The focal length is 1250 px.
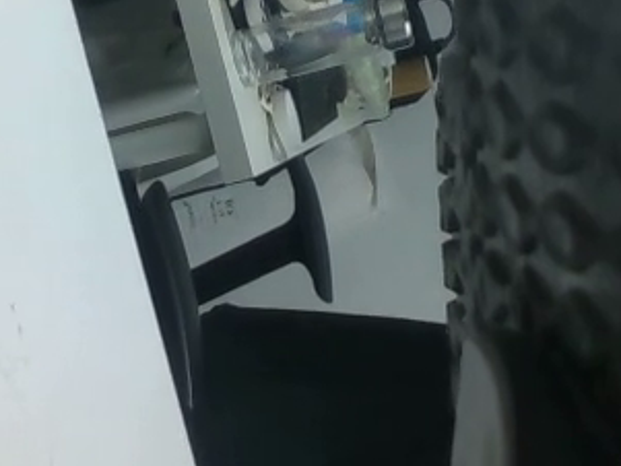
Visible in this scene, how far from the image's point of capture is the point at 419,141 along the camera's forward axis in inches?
107.41

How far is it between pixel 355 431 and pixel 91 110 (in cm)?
96.5

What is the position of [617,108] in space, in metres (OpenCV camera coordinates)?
(0.026, -0.011, 0.109)

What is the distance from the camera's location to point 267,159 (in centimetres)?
136.1

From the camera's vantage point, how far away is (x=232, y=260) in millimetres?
1766

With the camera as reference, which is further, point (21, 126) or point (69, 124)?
point (69, 124)

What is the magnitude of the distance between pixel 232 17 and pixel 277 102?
0.435ft

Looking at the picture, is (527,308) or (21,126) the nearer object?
(527,308)

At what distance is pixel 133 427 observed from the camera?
719 millimetres

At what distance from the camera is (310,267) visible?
1749 millimetres

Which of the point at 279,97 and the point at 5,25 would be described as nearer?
the point at 5,25

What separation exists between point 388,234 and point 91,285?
2.102m

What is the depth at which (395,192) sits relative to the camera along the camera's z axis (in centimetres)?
276.3

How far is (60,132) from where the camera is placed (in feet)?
2.327

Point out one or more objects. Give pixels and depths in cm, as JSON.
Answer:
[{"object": "cluttered shelf", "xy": [296, 40], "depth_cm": 143.3}]

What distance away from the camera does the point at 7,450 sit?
55.6 centimetres

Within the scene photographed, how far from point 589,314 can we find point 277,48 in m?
1.318

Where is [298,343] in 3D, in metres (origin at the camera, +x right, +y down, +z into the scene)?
(-0.017, 0.151, 1.726)
